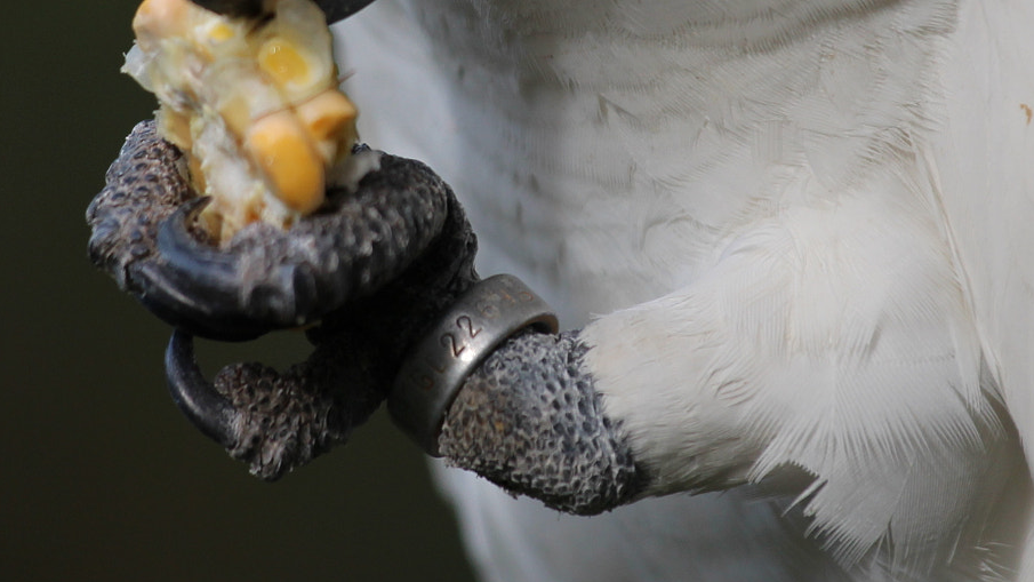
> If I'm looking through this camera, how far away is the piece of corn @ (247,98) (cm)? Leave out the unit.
21.9
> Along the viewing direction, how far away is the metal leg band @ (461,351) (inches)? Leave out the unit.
9.2
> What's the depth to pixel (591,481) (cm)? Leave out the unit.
23.2
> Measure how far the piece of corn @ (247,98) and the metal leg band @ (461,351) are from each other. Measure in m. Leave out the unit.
0.034
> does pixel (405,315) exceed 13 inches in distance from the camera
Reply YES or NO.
NO
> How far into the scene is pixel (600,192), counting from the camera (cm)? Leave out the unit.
25.3
